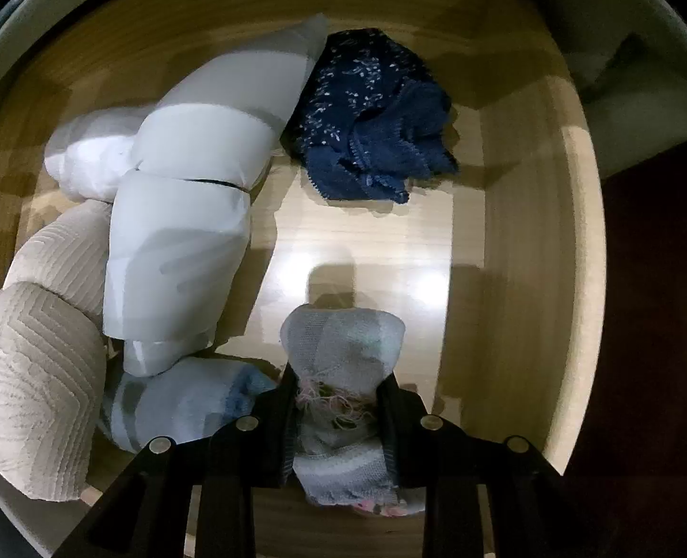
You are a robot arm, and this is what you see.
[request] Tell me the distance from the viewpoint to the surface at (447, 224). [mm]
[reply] 146mm
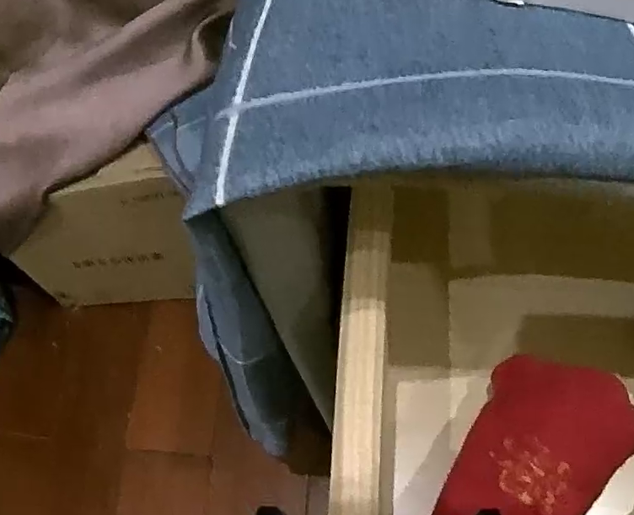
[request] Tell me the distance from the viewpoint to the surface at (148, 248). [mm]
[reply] 559mm
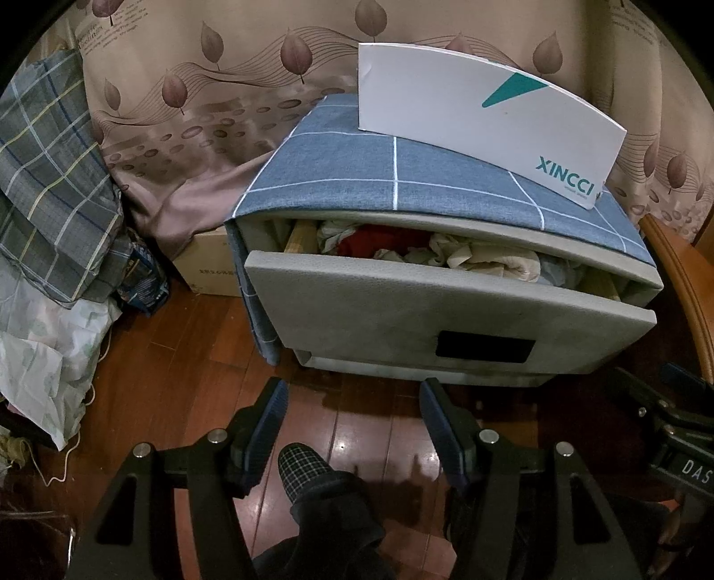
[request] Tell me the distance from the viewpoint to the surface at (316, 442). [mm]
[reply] 527mm
